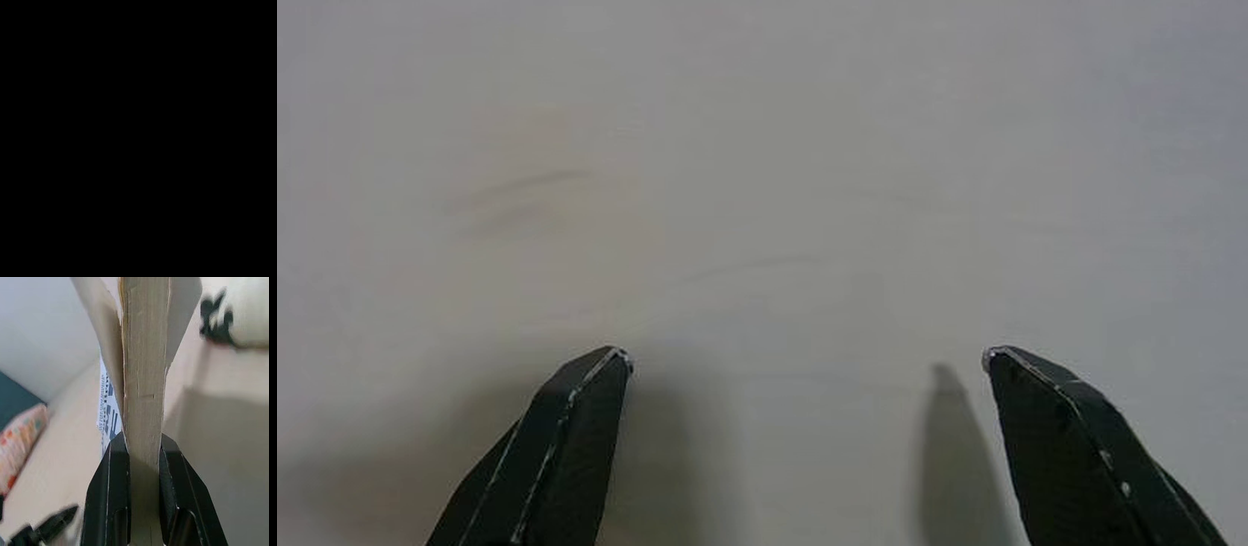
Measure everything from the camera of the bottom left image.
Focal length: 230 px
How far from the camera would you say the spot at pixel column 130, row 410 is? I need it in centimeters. 7.2 centimeters.
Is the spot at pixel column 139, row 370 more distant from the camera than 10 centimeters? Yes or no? No.
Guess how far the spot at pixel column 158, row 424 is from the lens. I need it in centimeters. Maybe 7.3 centimeters.
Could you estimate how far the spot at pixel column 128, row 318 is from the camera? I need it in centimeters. Estimated at 6.5 centimeters.
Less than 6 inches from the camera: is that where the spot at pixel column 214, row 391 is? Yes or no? No.
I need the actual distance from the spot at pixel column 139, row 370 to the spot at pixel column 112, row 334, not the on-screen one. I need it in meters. 0.015 meters or so.
